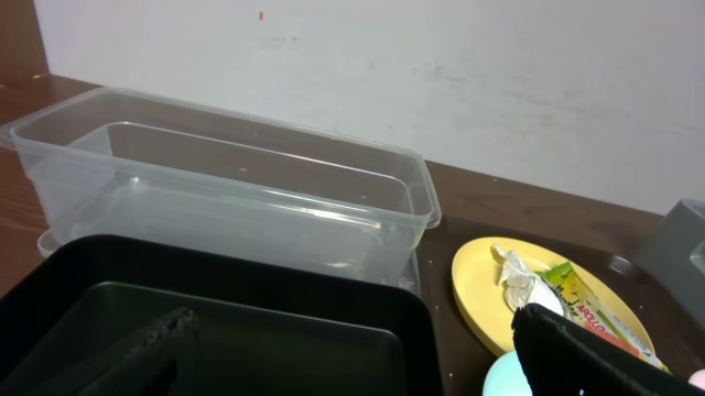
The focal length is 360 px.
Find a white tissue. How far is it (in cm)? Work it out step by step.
Pixel: (530, 290)
Endpoints: (507, 300), (533, 274)
Size in pixels = sqrt((533 - 507)^2 + (300 - 274)^2) = 37 px
Physical size: about 3.6 cm
Distance from the camera = focal length * physical size / size in pixels = 360 * 3.6 / 37 = 35.0 cm
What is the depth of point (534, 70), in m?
0.521
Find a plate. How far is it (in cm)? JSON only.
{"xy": [486, 311], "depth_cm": 33.2}
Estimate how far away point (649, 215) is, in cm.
62.0
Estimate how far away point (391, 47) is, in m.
0.515
